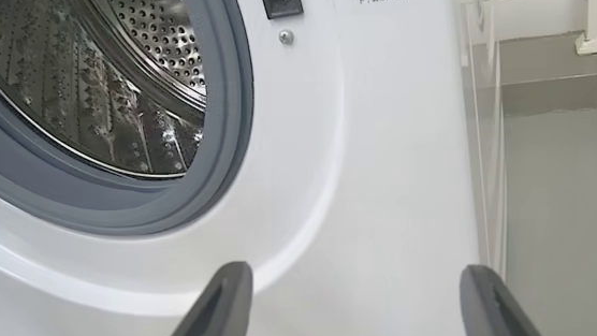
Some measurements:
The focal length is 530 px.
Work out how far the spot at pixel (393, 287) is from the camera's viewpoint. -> approximately 14.7 inches
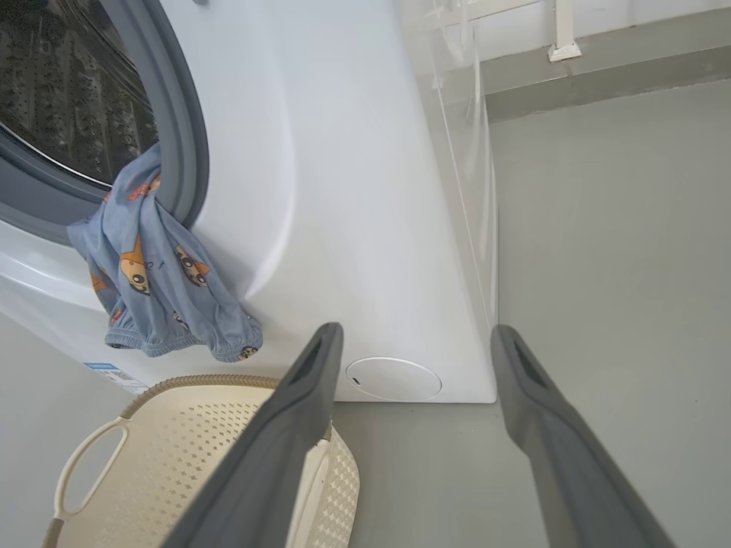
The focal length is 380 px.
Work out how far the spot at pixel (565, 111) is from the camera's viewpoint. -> approximately 29.4 inches
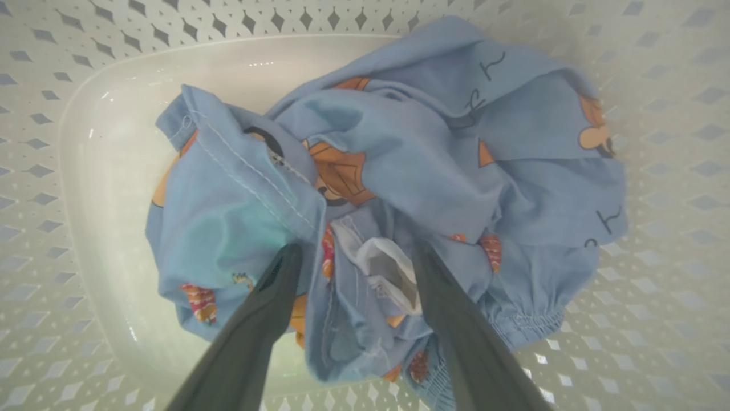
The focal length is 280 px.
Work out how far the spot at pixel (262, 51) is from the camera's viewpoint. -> approximately 5.0 inches
